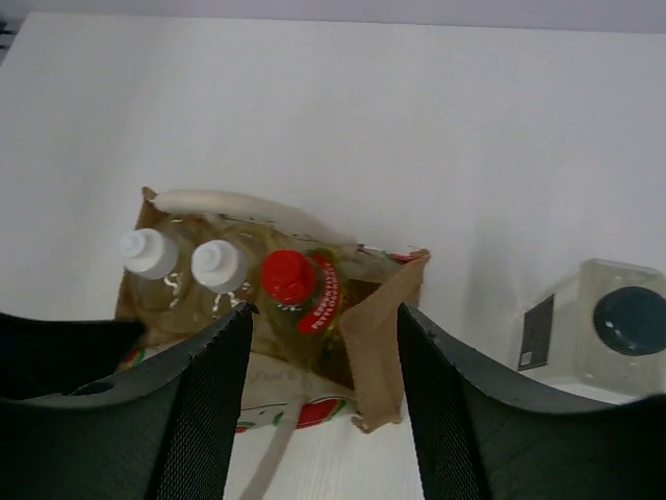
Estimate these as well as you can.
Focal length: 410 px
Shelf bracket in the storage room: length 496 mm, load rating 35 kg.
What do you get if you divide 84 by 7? It's 12.
Distance of the surface at x=49, y=111 from the lens? Reply in plain English. The distance from the camera to the surface at x=49, y=111 comes out to 56.6 cm.
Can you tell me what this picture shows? A black gripper reaches over a white surface holding an open cardboard box of capped bottles, with a pale container with a dark round lid off to the right.
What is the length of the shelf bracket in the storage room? The shelf bracket is 496 mm long.
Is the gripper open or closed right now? The gripper is open, with a gap between its two black fingers.
